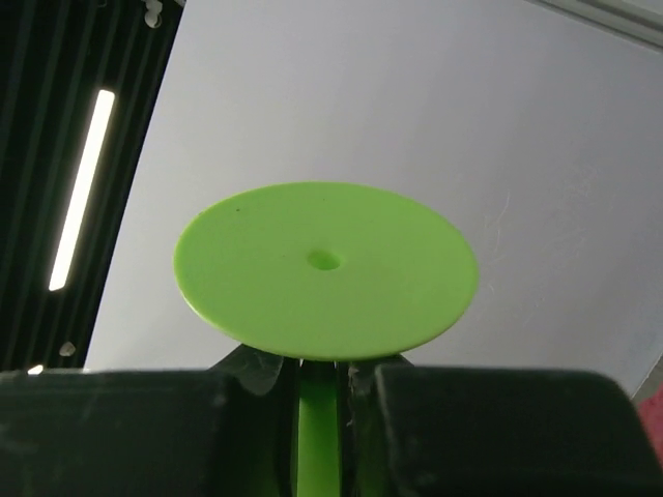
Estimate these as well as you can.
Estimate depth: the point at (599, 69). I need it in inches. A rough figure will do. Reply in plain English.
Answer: The distance from the camera to the point at (599, 69) is 24 in.
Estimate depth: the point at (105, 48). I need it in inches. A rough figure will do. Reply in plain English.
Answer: The distance from the camera to the point at (105, 48) is 84 in.
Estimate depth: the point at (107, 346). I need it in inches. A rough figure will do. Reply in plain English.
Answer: The distance from the camera to the point at (107, 346) is 34 in.
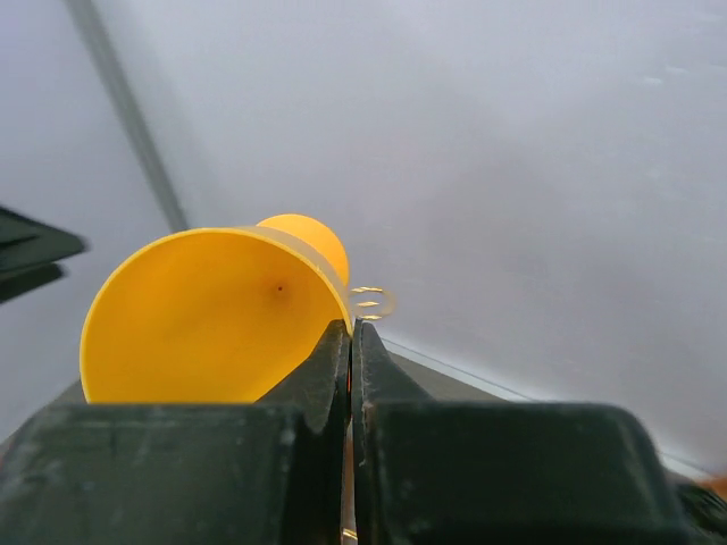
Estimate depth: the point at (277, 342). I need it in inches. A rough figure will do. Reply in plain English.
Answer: The distance from the camera to the point at (277, 342) is 7 in.
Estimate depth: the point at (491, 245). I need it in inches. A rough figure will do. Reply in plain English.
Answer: The distance from the camera to the point at (491, 245) is 21 in.
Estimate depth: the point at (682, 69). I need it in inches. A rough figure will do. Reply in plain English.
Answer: The distance from the camera to the point at (682, 69) is 13 in.
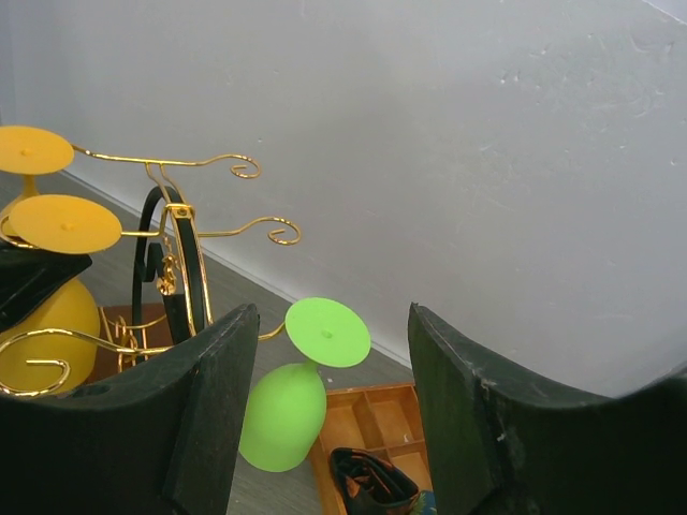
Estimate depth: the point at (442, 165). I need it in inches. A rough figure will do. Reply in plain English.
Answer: The distance from the camera to the point at (442, 165) is 22 in.
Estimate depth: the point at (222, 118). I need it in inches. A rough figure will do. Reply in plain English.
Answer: The distance from the camera to the point at (222, 118) is 25 in.
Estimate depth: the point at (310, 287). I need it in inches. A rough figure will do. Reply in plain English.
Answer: The distance from the camera to the point at (310, 287) is 29 in.
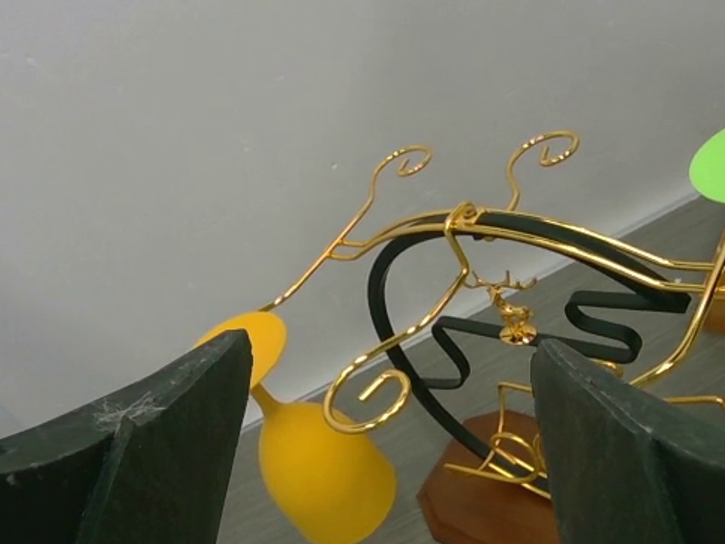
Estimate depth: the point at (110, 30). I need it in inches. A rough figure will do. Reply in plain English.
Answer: The distance from the camera to the point at (110, 30) is 20 in.
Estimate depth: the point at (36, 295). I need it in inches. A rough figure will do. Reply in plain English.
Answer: The distance from the camera to the point at (36, 295) is 24 in.
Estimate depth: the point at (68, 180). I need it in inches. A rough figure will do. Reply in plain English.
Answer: The distance from the camera to the point at (68, 180) is 22 in.
